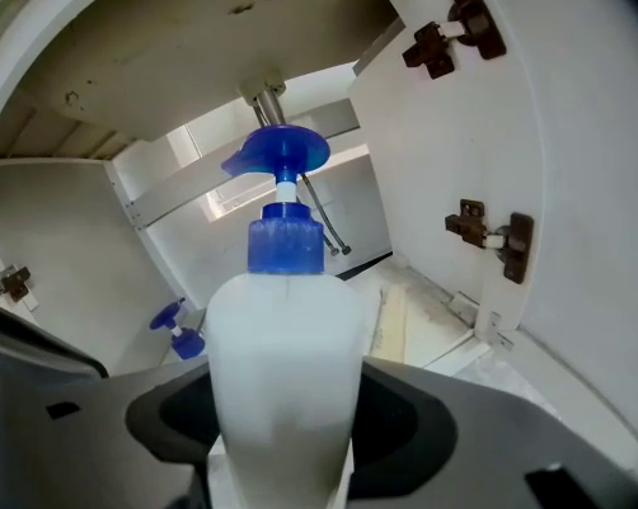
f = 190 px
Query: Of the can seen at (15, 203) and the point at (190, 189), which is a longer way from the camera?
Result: I can't tell, because I don't see any can.
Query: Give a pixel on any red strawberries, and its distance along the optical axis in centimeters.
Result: The camera can't see the red strawberries from here.
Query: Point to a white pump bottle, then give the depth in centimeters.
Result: (289, 347), 6.2 cm
